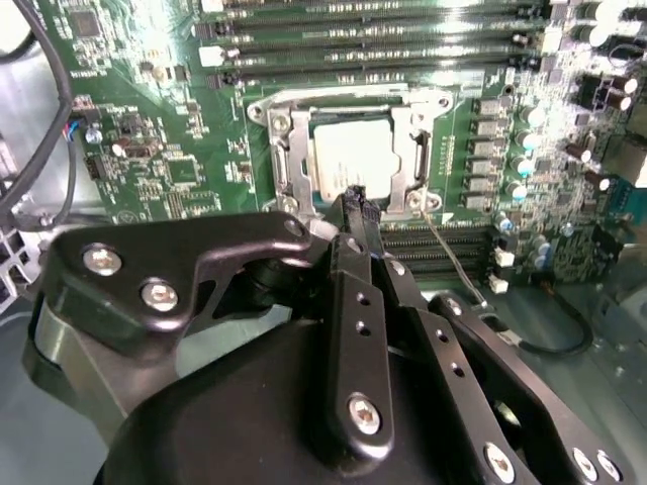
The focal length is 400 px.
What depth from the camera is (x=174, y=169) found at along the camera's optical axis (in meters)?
0.219

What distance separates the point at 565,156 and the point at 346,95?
4.89 inches

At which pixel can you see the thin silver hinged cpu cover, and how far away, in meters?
(410, 151), 0.205 meters

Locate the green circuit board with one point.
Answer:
(151, 173)

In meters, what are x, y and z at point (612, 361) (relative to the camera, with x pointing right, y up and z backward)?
(0.149, -0.062, -0.203)

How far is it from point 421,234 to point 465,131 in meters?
0.064

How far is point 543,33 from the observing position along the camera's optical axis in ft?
0.557

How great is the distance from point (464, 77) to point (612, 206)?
12.0 cm

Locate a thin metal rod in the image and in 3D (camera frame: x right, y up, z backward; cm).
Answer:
[458,268], at (8.3, -1.7, -24.3)

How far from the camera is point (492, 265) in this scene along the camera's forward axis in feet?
0.778

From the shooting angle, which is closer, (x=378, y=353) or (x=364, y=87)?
(x=378, y=353)

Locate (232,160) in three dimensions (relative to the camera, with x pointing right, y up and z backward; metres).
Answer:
(-0.049, 0.044, -0.217)

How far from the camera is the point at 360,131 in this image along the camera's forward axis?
20.0cm

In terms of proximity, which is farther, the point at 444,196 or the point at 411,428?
the point at 444,196

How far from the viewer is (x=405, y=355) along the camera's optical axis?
0.308 ft

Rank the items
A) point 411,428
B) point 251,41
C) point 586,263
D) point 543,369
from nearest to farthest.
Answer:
point 411,428 < point 251,41 < point 543,369 < point 586,263

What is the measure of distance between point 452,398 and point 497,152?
17.3 centimetres

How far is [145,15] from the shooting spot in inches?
7.12

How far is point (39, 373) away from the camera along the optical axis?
76mm

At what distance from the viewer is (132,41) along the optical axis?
0.612 ft
